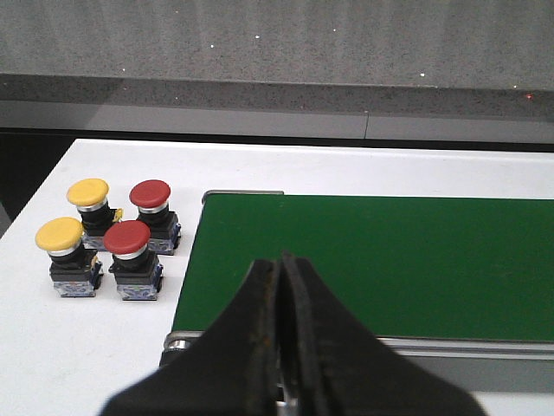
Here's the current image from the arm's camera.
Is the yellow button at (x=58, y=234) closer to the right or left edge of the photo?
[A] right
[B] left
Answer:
B
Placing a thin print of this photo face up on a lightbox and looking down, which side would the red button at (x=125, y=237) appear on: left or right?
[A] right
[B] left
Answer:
B
